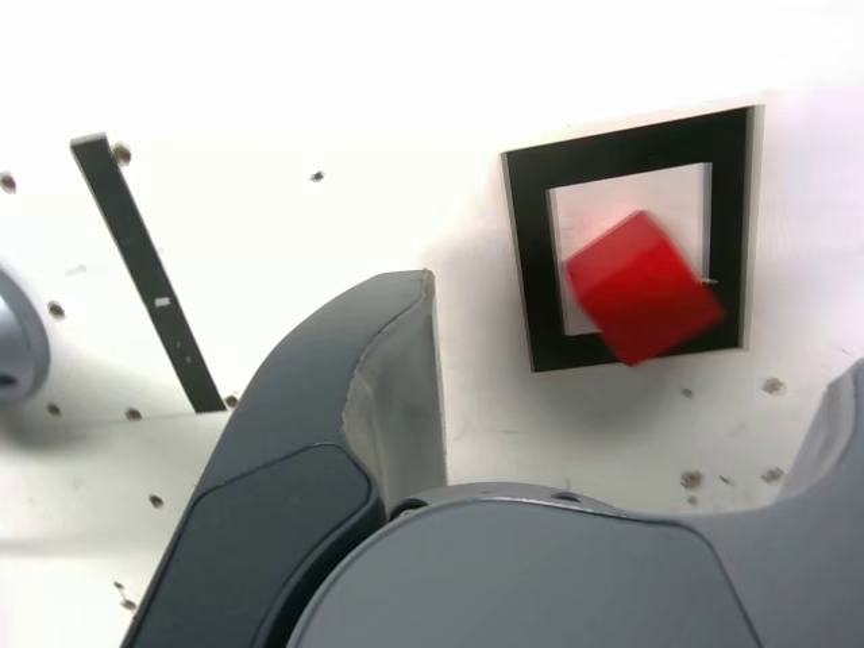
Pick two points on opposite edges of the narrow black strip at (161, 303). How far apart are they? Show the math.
Actual size ≈ 14.8 cm
Edges: (86, 138), (210, 411)
Size in pixels = √((210 − 86)² + (411 − 138)²) = 300 px
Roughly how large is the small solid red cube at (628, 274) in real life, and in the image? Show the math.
Actual size ≈ 5.3 cm
Edges: (602, 236), (677, 344)
Size in pixels = √((677 − 602)² + (344 − 236)²) = 131 px
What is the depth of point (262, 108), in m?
0.220
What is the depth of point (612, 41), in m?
0.195
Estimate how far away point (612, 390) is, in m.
0.260
